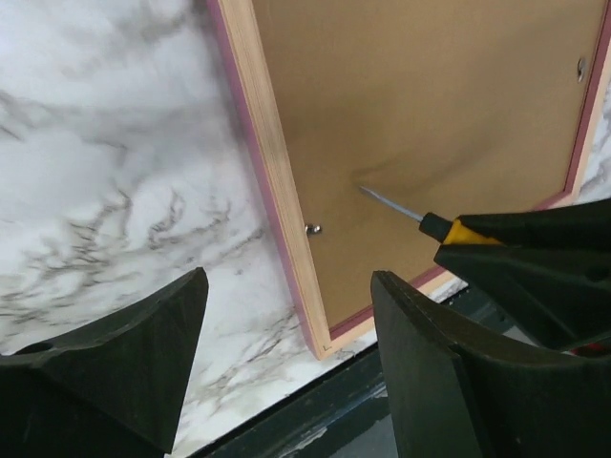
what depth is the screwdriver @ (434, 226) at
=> 218 mm
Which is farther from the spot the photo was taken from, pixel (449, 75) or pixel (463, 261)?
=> pixel (449, 75)
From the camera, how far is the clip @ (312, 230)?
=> 251 mm
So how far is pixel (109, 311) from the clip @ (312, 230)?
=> 132 mm
